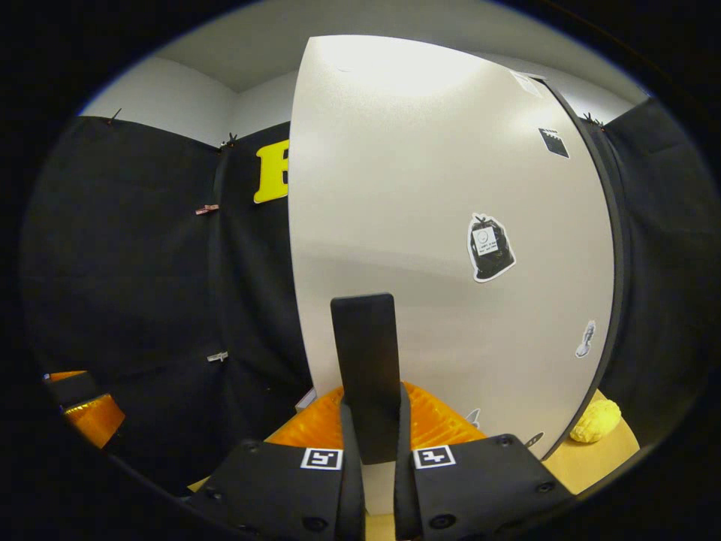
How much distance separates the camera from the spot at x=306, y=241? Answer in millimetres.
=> 187 millimetres
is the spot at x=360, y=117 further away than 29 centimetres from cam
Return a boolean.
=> false
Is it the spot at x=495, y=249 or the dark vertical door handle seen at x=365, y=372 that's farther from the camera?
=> the spot at x=495, y=249
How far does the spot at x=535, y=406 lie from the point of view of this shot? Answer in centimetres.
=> 17.7 centimetres
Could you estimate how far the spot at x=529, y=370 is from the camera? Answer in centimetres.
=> 18.0 centimetres
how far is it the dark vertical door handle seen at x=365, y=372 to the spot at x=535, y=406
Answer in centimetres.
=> 23.1 centimetres
